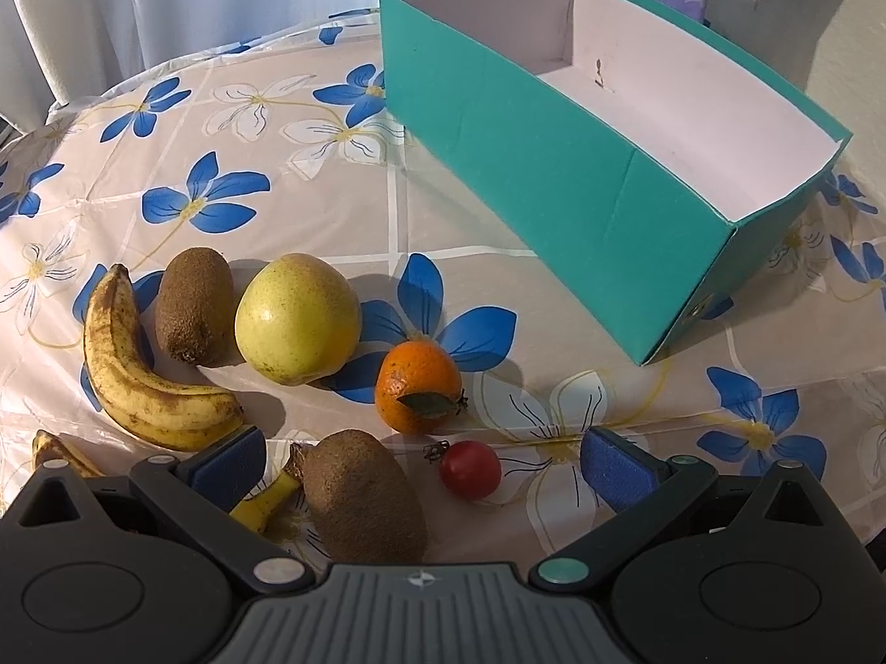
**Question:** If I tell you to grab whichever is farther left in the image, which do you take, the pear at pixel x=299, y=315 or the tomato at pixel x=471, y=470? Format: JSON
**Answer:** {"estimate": "the pear"}

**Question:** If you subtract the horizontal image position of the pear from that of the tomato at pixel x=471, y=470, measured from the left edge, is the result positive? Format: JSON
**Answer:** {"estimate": "yes"}

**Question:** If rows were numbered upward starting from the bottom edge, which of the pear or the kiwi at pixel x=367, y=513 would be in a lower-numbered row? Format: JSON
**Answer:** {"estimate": "the kiwi"}

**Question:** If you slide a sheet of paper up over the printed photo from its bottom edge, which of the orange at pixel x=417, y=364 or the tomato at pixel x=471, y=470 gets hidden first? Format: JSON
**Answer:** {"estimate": "the tomato"}

